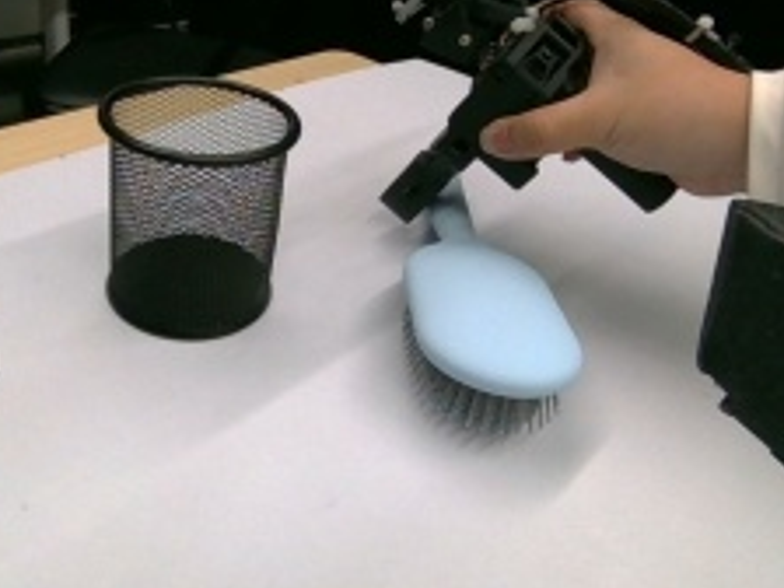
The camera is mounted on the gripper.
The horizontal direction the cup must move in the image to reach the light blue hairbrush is right.
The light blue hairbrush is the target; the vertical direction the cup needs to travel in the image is down.
